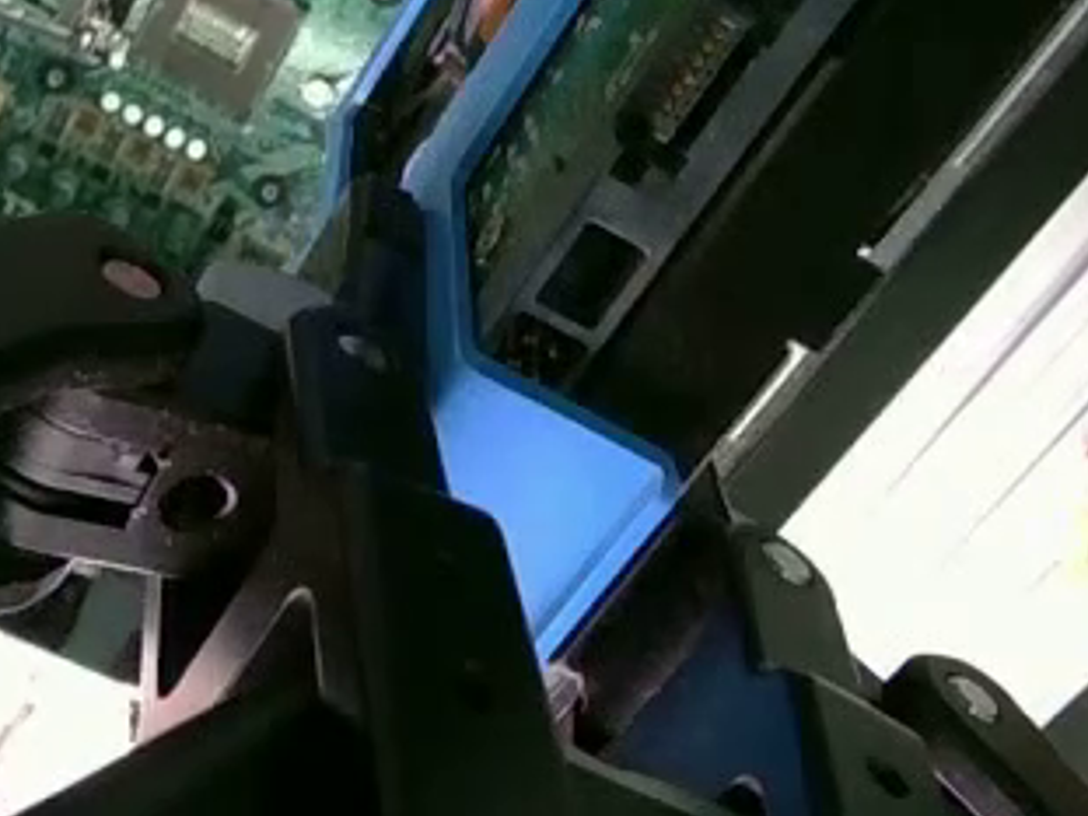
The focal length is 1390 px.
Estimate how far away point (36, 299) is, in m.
0.102
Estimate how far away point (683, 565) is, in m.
0.132
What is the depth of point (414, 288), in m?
0.142
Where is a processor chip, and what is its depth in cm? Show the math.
Location: (218, 33)
Edges: (156, 1), (277, 65)
Size in the image = √((277 - 156)² + (65 - 1)²) = 137 px
Real size ≈ 4.0 cm
Distance = focal length · real size / size in the image = 1390 · 4.0 / 137 = 40.6 cm
